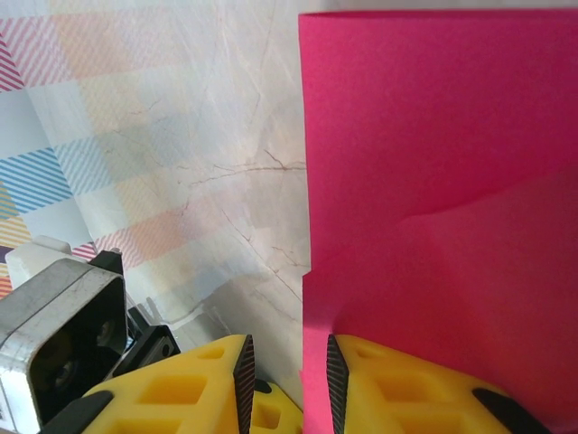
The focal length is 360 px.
The horizontal and vertical correction to target the paper at pixel (440, 113) is 2 centimetres to the right and 6 centimetres up.
